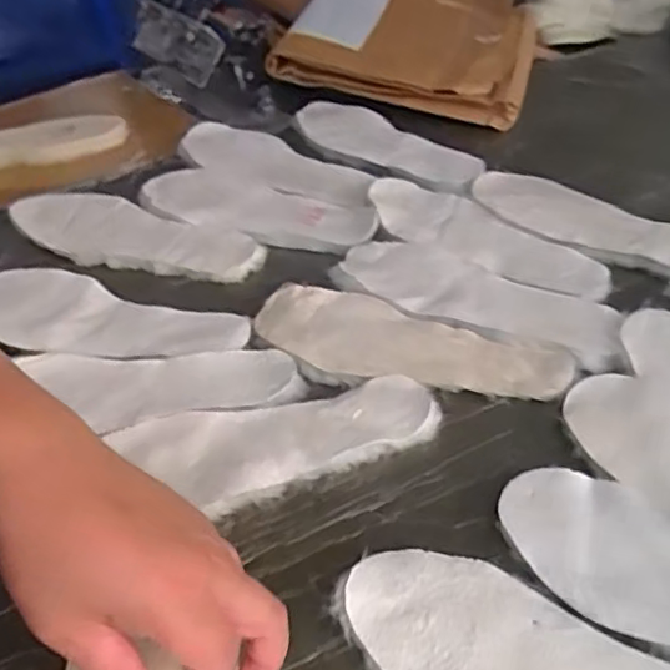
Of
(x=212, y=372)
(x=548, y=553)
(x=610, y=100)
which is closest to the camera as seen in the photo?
(x=548, y=553)

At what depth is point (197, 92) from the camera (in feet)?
3.42

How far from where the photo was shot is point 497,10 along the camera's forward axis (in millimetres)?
1035

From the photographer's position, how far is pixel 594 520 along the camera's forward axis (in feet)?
1.30

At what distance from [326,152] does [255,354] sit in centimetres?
36.7

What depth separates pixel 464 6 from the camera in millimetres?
1047

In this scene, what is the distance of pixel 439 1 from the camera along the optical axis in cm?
106.1

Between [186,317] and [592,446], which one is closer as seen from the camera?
[592,446]

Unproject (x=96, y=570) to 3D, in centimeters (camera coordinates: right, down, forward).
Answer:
(-9.2, 9.5, 28.2)

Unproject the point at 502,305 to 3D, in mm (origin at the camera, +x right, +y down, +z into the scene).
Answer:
(140, -22, 575)

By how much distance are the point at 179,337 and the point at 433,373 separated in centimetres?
21.4

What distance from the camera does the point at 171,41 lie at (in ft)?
3.34

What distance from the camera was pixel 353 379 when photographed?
1.752 feet

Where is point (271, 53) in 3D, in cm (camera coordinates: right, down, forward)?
(-6.3, -31.4, 89.8)

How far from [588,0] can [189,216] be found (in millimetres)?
705

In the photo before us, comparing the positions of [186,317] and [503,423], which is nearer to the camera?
[503,423]

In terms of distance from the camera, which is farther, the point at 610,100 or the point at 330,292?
the point at 610,100

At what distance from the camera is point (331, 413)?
50.1 cm

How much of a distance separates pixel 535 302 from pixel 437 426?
0.16 meters

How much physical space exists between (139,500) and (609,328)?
381mm

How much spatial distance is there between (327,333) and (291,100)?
1.455 feet

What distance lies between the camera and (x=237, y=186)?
31.19 inches

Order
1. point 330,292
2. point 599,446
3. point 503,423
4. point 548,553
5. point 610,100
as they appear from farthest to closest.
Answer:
1. point 610,100
2. point 330,292
3. point 503,423
4. point 599,446
5. point 548,553
